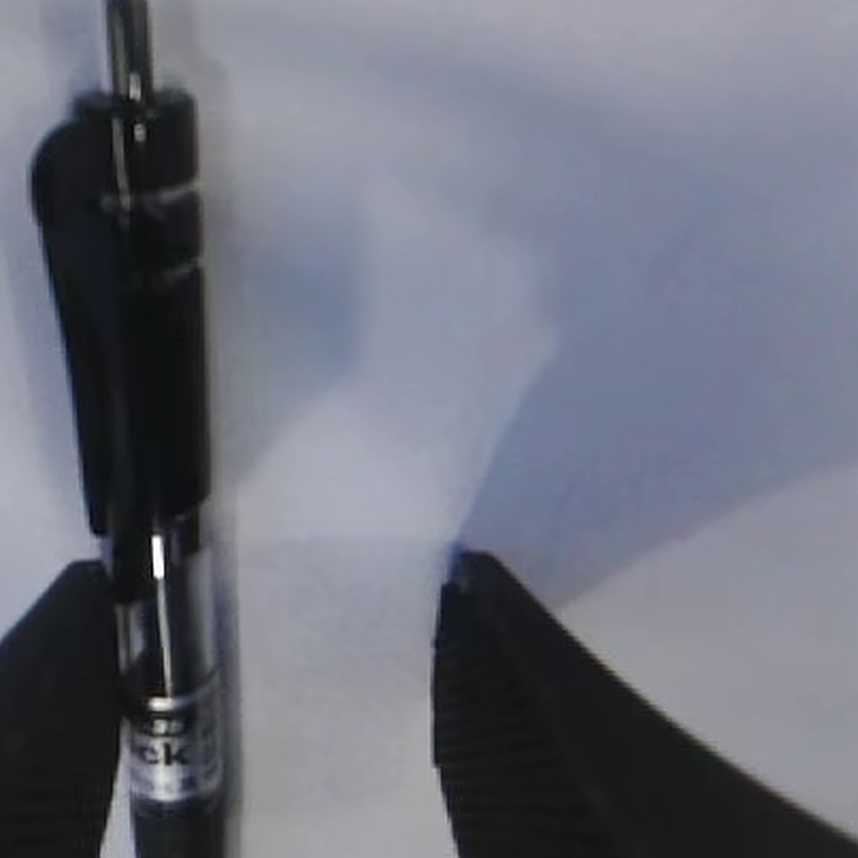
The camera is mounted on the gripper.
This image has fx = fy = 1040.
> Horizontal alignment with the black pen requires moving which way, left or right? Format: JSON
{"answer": "left"}
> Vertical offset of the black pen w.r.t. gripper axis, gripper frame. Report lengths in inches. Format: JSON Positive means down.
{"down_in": -2.0}
